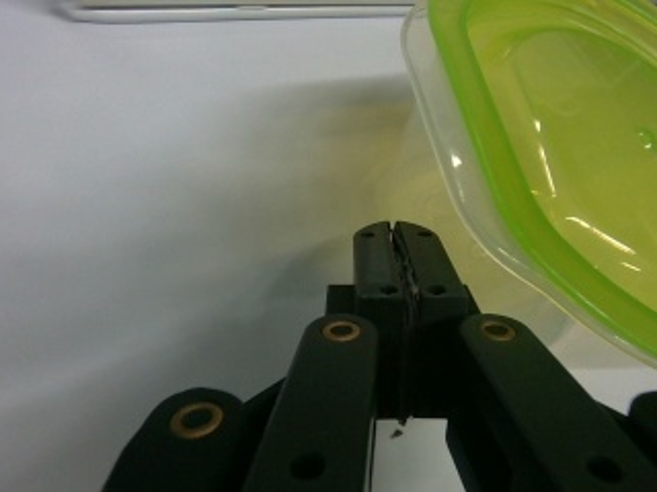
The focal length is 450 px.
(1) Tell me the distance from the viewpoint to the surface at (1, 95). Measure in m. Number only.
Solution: 0.114
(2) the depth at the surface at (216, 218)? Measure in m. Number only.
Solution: 0.119
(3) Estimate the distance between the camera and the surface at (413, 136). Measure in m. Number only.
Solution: 0.155
